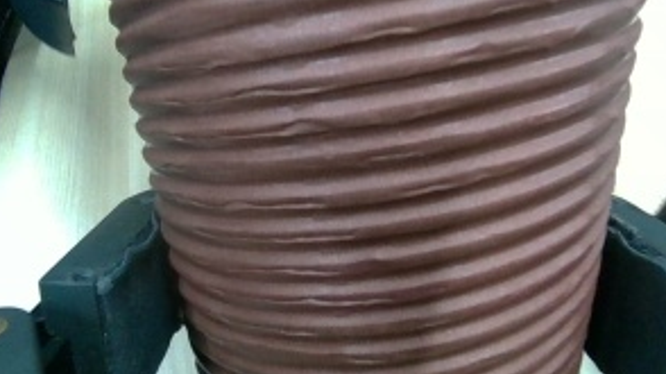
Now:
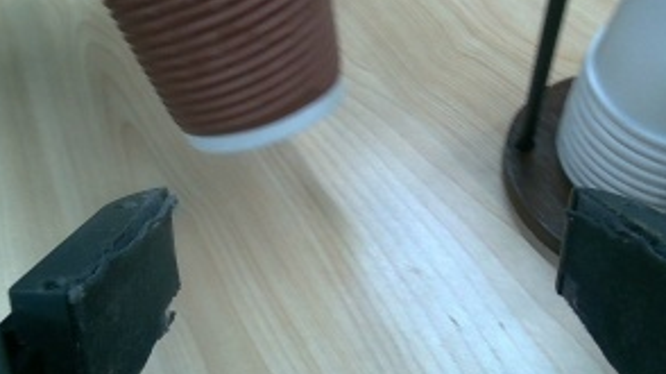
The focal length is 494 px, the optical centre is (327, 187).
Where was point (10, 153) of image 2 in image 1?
[96, 134]
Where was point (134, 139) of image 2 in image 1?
hidden
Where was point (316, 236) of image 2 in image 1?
hidden
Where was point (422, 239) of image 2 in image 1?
hidden
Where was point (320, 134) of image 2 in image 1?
hidden
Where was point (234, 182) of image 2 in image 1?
hidden
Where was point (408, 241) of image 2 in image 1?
hidden
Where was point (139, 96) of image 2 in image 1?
hidden
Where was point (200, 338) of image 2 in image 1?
out of view
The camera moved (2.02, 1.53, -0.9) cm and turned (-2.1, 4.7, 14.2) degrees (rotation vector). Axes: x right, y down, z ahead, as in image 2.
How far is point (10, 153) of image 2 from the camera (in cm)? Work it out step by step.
Same point in image 1: (96, 134)
Lens distortion: small
With the camera's turn undone = (96, 134) rotated by (2.1, -4.7, -14.2) degrees = (36, 179)
Disparity in x = 36 − 10 = 26 px
Pixels from centre = 36 − 327 = -291 px
Depth = (focal length × move right − pixels from centre × move ahead) ÷ disparity = (494 × 2.02 − (-291) × (-0.9)) ÷ 26 = (997.88 − 261.9) ÷ 26 = 735.98 ÷ 26 = 28.3 cm
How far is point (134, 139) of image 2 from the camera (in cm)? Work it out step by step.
Same point in image 1: hidden, so can't triangulate
Estimated depth ≈ 26.9 cm
